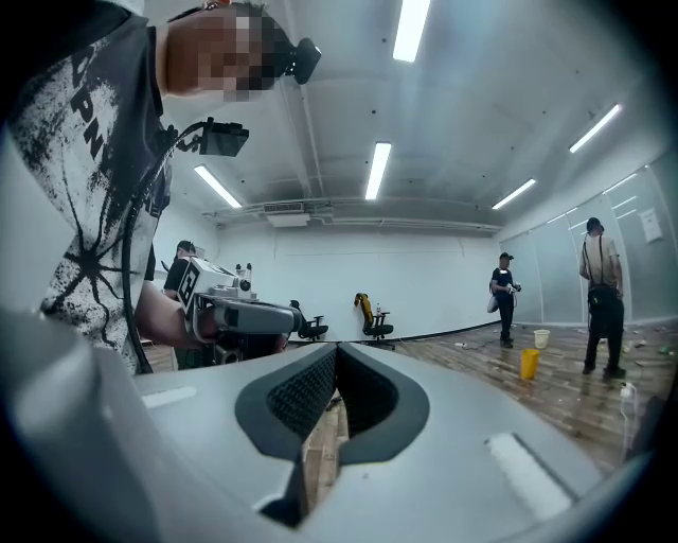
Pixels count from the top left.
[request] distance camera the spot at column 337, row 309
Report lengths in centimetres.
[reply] 364.4 centimetres.
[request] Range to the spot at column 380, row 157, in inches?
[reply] 73.4 inches.
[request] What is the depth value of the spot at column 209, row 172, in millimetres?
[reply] 1774 millimetres.
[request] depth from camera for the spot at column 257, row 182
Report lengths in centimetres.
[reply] 295.3 centimetres.
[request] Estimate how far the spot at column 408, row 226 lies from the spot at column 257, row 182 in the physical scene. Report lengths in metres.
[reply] 3.601 metres.
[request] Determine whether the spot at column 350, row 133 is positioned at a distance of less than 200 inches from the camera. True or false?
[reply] True.
